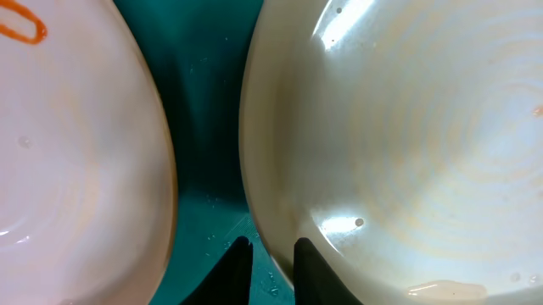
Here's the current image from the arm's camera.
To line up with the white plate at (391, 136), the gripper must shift right.
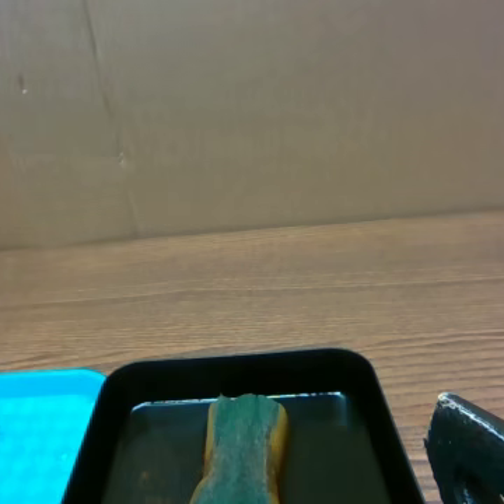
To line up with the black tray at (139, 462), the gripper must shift left.
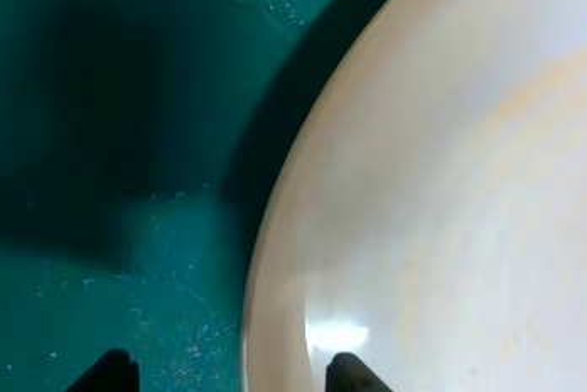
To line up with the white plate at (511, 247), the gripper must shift right.
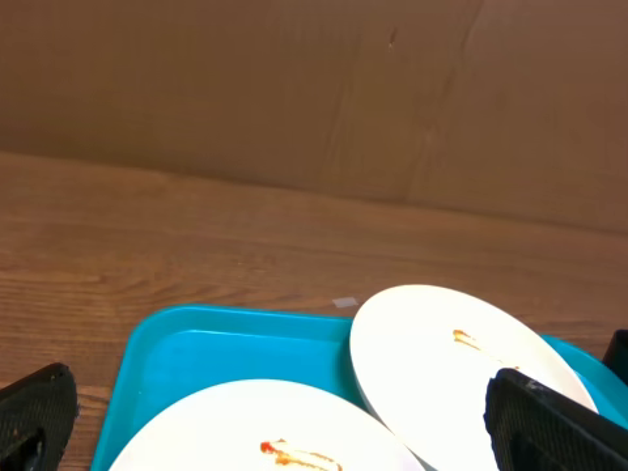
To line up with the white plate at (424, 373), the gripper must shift right.
